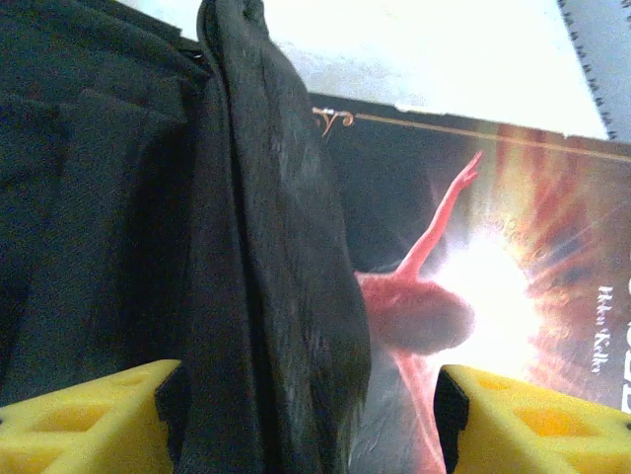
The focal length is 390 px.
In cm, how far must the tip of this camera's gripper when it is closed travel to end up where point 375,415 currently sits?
5.3

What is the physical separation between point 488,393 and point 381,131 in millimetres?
97

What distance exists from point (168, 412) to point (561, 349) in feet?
0.438

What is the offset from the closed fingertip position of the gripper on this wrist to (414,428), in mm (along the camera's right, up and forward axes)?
(36, -31, 40)

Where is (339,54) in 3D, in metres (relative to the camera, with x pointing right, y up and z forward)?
(0.031, 0.186, 0.388)

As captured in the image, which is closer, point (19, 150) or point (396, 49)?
point (19, 150)

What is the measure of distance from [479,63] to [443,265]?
440 millimetres

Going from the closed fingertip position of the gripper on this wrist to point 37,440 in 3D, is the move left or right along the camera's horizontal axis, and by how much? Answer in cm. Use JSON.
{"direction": "left", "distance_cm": 4.2}

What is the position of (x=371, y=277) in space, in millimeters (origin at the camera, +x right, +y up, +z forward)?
(22, -13, 137)

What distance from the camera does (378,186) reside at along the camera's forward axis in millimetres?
139

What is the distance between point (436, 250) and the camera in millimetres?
139

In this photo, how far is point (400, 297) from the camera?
0.451 ft

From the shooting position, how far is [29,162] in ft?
0.517

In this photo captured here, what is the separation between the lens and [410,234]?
5.47 inches

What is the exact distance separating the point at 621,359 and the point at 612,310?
1.8cm

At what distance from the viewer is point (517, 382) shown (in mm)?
79

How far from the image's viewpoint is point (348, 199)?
13.8 cm

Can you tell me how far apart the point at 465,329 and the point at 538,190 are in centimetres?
5.9

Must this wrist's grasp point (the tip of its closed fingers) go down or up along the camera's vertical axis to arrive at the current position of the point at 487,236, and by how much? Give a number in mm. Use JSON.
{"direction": "up", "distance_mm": 36}

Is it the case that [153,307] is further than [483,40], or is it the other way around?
[483,40]

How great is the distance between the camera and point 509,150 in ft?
0.470

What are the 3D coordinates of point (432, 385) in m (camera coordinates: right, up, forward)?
(0.043, -0.051, 0.135)

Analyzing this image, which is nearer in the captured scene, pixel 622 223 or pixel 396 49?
pixel 622 223

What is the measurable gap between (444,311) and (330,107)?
0.084 meters

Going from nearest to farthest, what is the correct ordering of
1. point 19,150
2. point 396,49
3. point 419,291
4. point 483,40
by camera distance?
point 419,291 < point 19,150 < point 396,49 < point 483,40

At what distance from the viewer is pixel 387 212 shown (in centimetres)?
13.9

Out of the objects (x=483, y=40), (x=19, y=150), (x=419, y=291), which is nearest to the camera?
(x=419, y=291)
